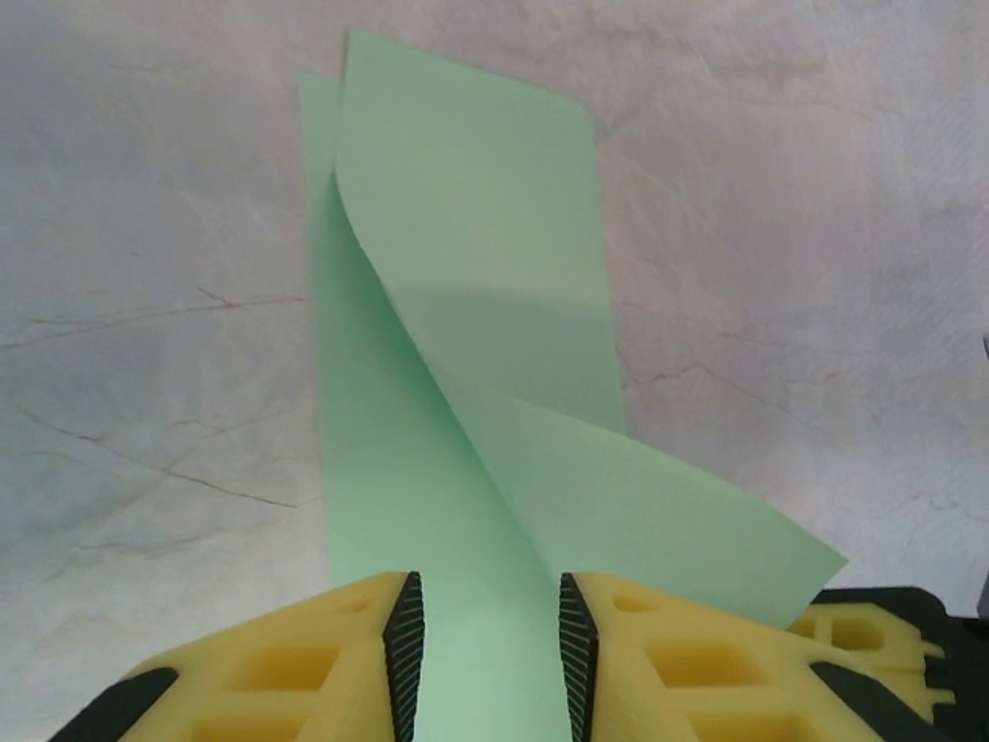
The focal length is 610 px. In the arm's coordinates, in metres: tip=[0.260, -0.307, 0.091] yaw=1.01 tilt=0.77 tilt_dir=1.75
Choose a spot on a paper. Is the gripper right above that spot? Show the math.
Paper: at (465, 309)
Going straight down, the gripper lands at: (320, 522)
Gap right in the picture ≈ 0.043 m
Gap up in the picture ≈ 0.056 m
Picture right, in the arm's axes = (cos(yaw), sin(yaw)) = (cos(1.01), sin(1.01)) = (0.532, 0.847)
Picture up, in the arm's axes = (-sin(yaw), cos(yaw)) = (-0.847, 0.532)
Move = gap right × picture right + gap up × picture up = 0.043 × (0.532, 0.847) + 0.056 × (-0.847, 0.532) = (-0.025, 0.066) m
Target = tip + move = (0.260, -0.307) + (-0.025, 0.066) = (0.235, -0.241) m
Distance to move = √((-0.025)² + 0.066²) = 0.071 m
Lined up (within 0.02 m)? 0.071 ≥ 0.02, so no
